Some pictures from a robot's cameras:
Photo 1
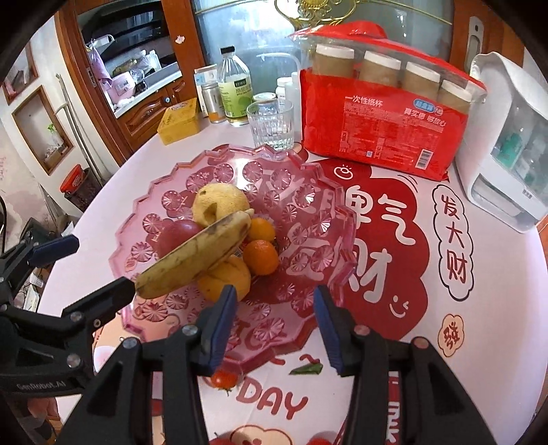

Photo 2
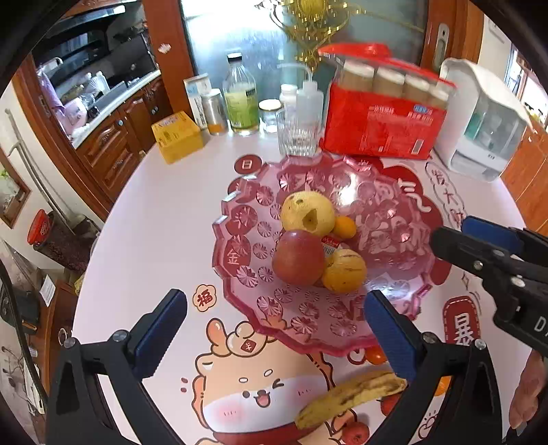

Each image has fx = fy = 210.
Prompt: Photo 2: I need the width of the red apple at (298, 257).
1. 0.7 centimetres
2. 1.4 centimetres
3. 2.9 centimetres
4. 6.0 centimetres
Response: 4

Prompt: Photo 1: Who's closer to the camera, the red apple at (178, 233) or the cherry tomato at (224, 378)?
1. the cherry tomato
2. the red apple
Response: 1

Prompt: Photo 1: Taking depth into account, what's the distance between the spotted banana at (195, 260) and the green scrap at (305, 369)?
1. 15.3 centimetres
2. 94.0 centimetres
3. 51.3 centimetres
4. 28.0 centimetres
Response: 1

